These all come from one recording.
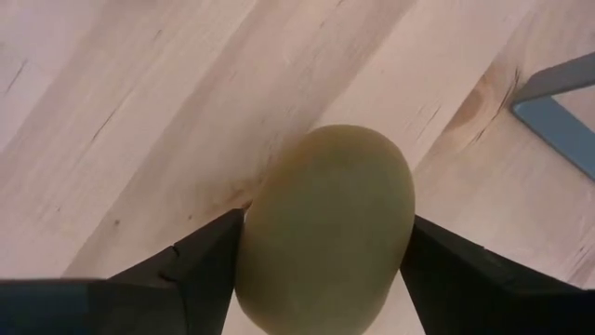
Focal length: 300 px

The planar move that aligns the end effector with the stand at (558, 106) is 3.9 inches right and 1.4 inches up.
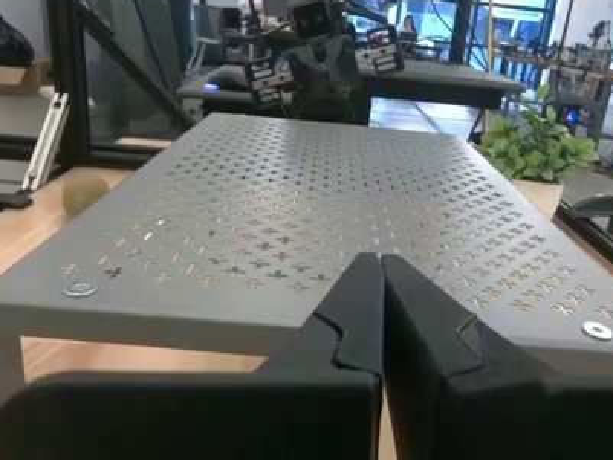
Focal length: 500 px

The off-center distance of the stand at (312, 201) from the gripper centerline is 1.0 inches left.
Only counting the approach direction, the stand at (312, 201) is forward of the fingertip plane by 5.7 inches.
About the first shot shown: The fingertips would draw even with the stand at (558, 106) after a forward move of 1.2 inches.
